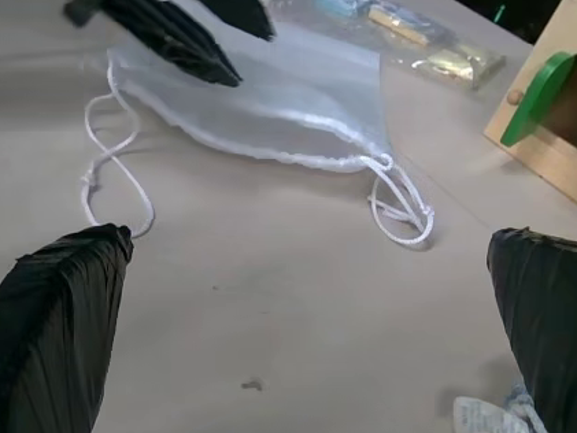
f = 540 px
(1) I'm trying to figure out if the spot at (503,287) or the spot at (0,166) is closer to the camera. Which?
Solution: The spot at (503,287)
(2) Who's farther from the camera here, the spot at (555,329) or the spot at (87,117)?
Solution: The spot at (87,117)
(3) So is the spot at (108,293) further from the camera than 4.5 centimeters, would you say?
Solution: Yep
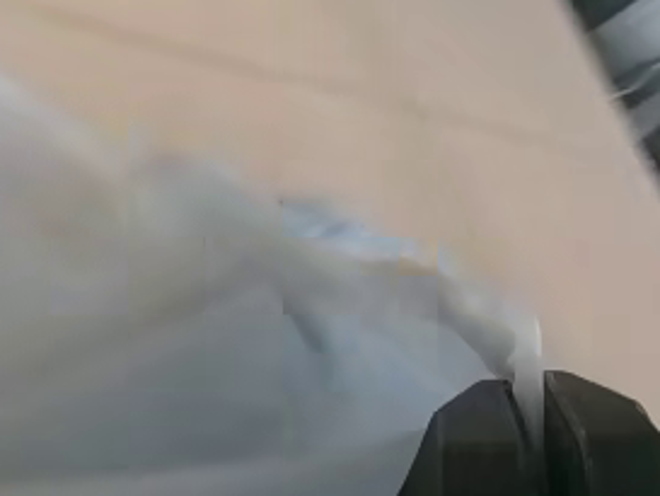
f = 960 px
(4) I'm trying to figure out if the spot at (455,134) or the spot at (458,465) is closer to the camera. Which?
Solution: The spot at (458,465)
(5) Who's farther from the camera here, the spot at (569,429) or the spot at (284,68)?
Solution: The spot at (284,68)
(6) So is the spot at (450,470) further from the camera than 14 centimeters, would you say?
Solution: Nope
